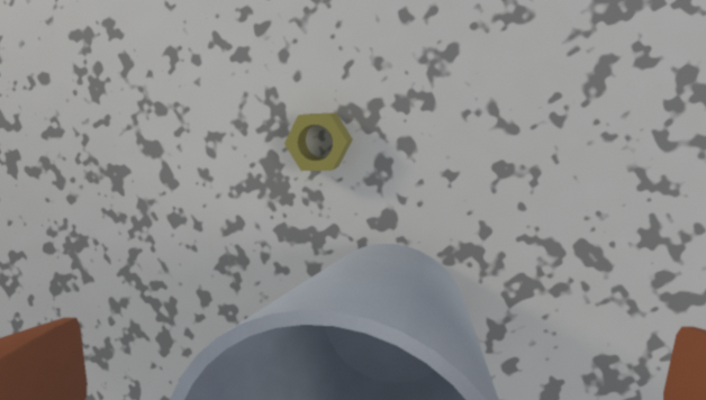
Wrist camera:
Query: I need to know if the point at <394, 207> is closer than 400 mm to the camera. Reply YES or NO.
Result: YES
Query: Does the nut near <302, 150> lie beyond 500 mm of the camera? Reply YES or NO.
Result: NO
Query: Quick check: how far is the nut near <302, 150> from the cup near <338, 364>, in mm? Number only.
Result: 79
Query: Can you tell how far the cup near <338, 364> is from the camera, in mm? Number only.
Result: 204
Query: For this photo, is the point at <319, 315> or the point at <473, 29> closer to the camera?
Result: point at <319, 315>
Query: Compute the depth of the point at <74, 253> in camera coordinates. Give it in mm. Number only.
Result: 228
